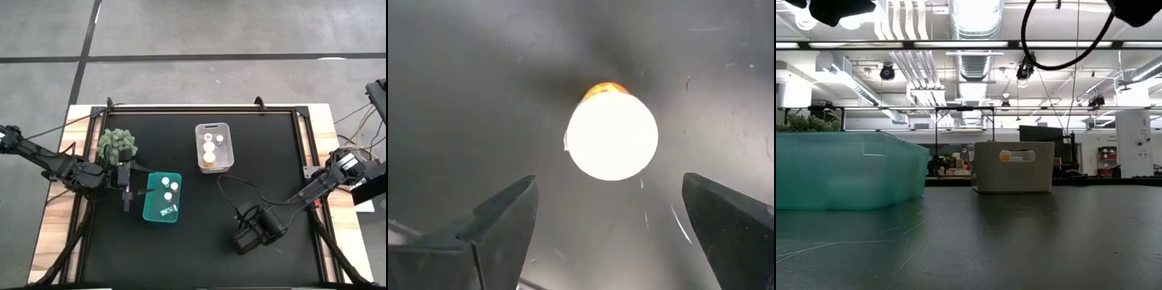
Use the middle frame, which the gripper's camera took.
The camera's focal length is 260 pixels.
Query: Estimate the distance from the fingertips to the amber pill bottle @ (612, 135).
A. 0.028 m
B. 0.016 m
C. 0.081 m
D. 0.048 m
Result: A
